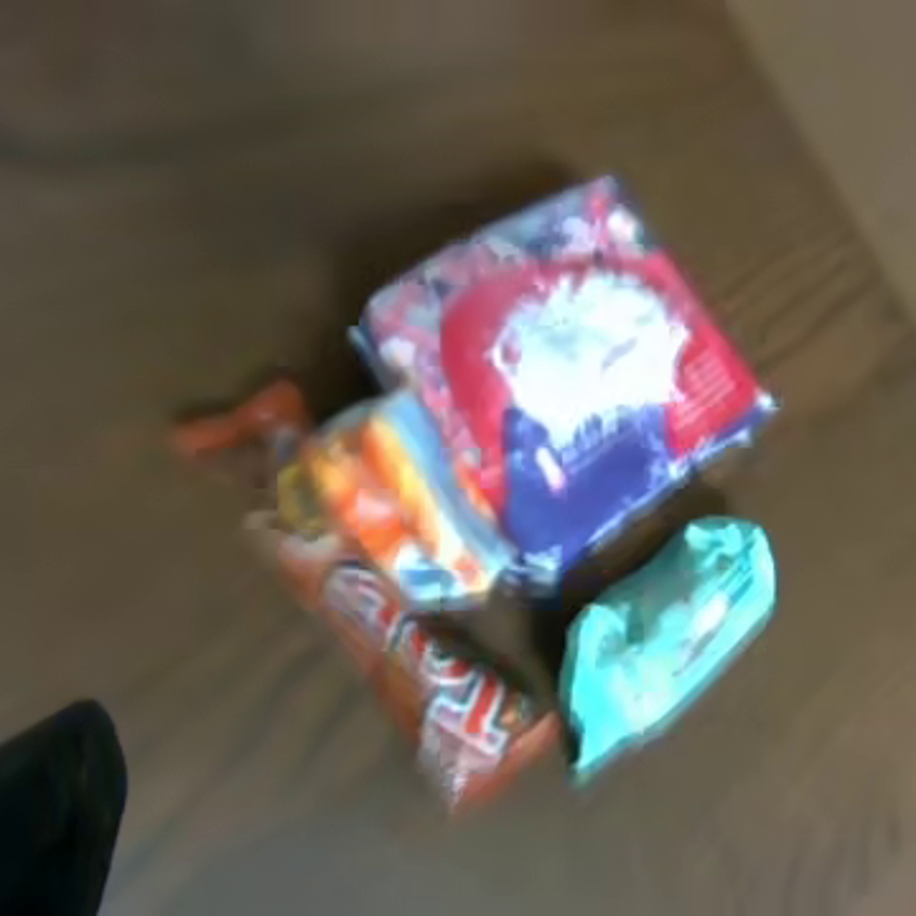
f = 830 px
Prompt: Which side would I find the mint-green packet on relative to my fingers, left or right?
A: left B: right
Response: B

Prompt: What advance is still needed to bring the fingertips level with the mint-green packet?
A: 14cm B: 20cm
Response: B

